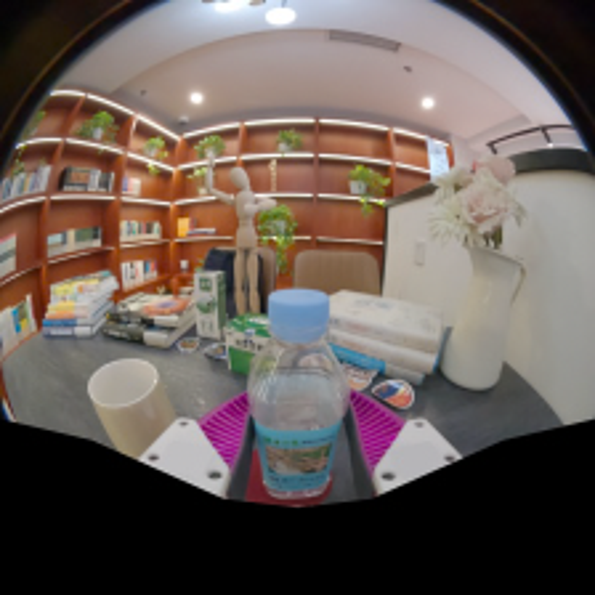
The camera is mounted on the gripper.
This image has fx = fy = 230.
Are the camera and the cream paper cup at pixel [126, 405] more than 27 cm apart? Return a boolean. False
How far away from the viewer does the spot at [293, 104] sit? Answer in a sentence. The depth is 173.6 cm.
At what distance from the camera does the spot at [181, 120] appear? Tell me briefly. 178.6 cm or so.
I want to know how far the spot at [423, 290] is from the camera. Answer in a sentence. That's 77.1 cm.
